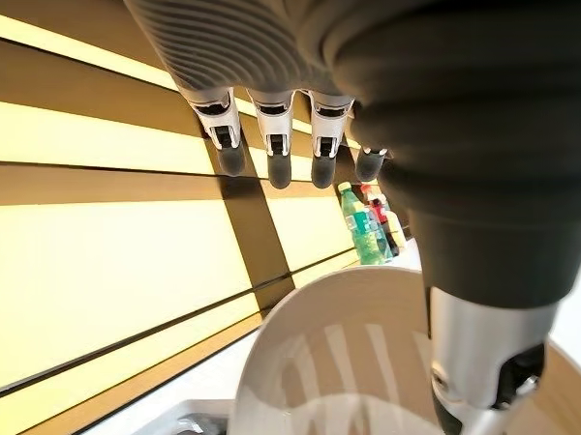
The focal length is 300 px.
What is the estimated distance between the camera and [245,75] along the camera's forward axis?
9.4 centimetres

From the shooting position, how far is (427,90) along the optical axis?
50 mm

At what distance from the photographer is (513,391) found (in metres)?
0.075

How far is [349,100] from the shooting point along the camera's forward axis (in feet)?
0.411

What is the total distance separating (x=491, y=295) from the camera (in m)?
0.060

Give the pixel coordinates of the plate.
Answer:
[363,373]

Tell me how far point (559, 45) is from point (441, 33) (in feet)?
0.055

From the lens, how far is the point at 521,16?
0.045m

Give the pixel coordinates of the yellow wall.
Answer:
(93, 257)

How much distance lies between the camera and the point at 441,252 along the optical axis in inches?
2.49

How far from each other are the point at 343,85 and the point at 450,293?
51 mm

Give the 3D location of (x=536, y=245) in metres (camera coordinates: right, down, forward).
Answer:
(0.043, 0.005, 0.053)

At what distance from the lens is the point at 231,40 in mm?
79

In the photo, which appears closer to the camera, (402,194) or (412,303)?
(402,194)

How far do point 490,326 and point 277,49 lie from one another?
0.082 m

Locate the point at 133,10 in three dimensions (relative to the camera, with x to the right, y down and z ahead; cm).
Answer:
(-3.8, -5.0, 7.7)

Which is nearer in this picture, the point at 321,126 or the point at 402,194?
the point at 402,194

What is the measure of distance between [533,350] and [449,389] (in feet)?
0.080

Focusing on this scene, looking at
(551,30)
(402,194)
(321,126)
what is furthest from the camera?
(321,126)
